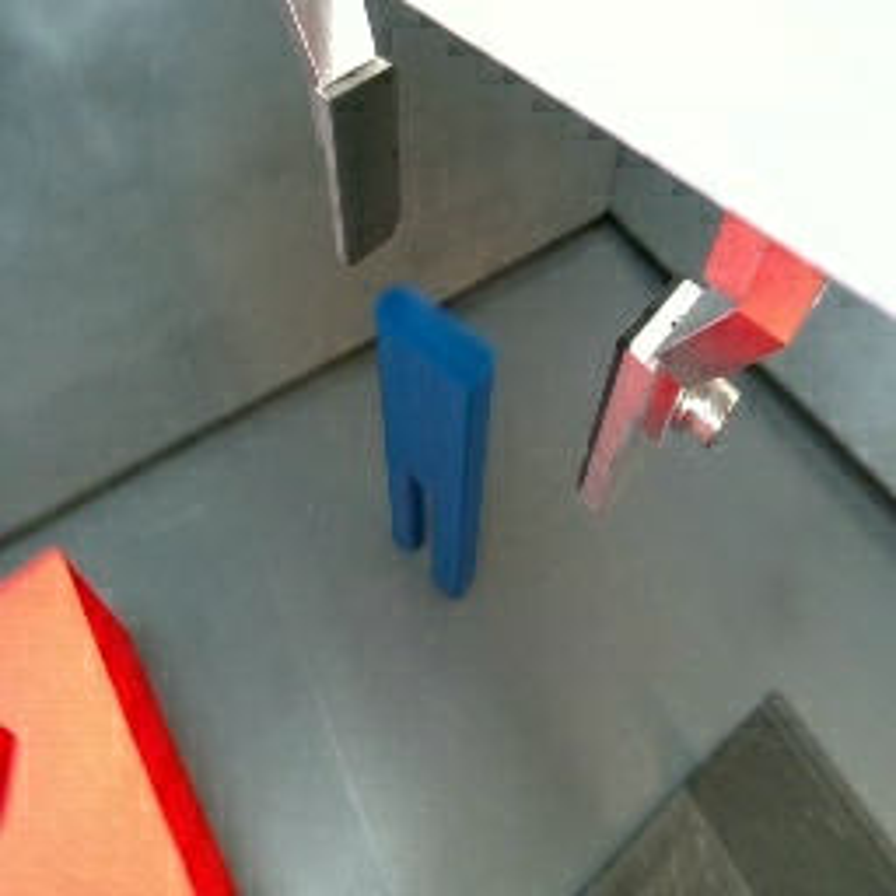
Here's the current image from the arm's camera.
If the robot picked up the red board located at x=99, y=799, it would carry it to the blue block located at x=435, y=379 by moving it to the right in the frame.
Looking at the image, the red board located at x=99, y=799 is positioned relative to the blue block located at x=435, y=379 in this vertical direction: down.
